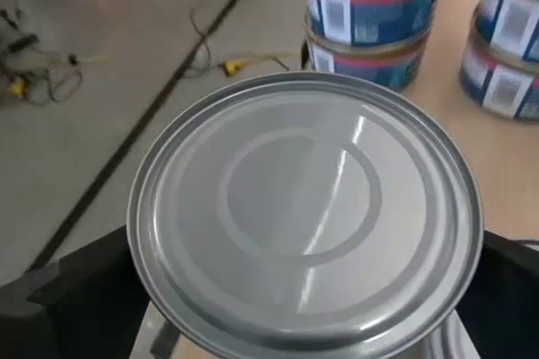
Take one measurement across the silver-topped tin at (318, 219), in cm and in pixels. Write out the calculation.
Real size: about 8.3 cm
Endpoints: (127, 219), (480, 219)
Size in pixels = 480 - 127 = 353 px
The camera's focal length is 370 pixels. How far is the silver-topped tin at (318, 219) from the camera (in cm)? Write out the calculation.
Depth = focal length * real size / size in pixels = 370 * 8.3 / 353 = 8.7 cm
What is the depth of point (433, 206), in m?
0.085
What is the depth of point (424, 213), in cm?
8.4
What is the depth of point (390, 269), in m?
0.079
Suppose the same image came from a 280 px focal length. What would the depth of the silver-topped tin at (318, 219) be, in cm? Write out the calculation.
Depth = focal length * real size / size in pixels = 280 * 8.3 / 353 = 6.6 cm
